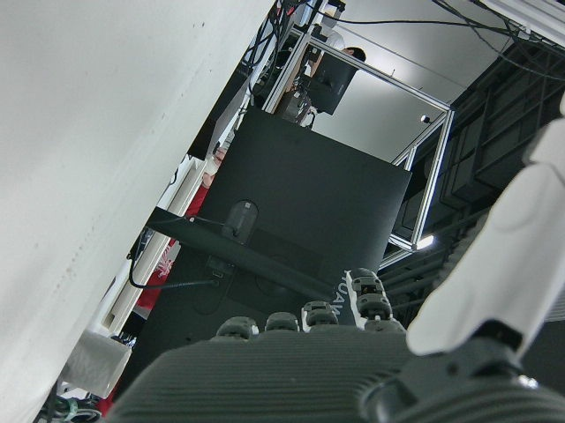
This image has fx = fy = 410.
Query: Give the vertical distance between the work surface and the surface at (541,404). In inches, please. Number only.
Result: 6.5
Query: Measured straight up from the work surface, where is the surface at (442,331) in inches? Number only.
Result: 6.0
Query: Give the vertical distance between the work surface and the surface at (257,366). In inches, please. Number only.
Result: 4.8
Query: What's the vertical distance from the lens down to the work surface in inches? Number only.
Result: 4.3
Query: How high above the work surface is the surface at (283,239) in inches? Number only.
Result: 6.4
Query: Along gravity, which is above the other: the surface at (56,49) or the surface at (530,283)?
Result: surface at (530,283)
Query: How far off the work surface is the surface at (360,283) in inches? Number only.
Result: 6.9
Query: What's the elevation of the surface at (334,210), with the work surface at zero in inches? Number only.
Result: 8.7
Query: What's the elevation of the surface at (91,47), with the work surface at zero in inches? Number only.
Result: 0.0
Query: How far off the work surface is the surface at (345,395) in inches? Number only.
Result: 5.5
